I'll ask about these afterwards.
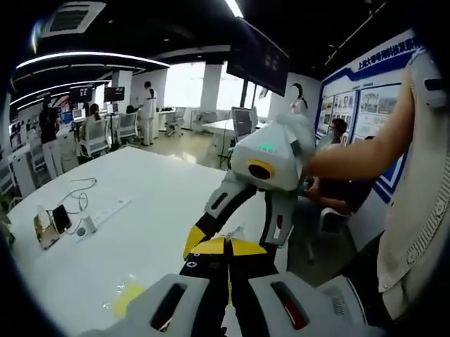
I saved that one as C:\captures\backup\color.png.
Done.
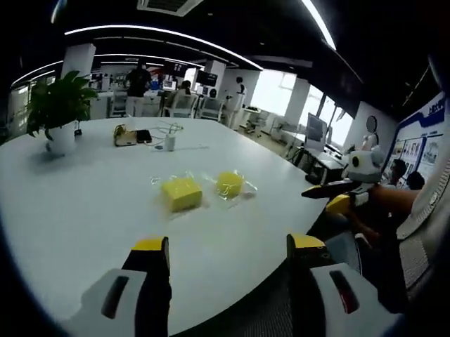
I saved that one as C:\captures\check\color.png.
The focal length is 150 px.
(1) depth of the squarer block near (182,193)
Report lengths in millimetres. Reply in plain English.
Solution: Depth: 333 mm.
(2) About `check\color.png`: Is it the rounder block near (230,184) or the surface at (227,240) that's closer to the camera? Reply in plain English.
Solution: Closer: the surface at (227,240)
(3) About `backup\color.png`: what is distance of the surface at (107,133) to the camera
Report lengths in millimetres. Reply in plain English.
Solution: Estimated at 1891 mm.
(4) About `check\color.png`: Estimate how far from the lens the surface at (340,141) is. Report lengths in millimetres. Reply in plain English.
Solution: 3501 mm.
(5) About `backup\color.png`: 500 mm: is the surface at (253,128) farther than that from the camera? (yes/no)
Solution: yes
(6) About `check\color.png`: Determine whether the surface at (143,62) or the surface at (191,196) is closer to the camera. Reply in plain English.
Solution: The surface at (191,196) is closer to the camera.
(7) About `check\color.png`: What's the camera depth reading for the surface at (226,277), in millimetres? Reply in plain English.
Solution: Around 219 mm.
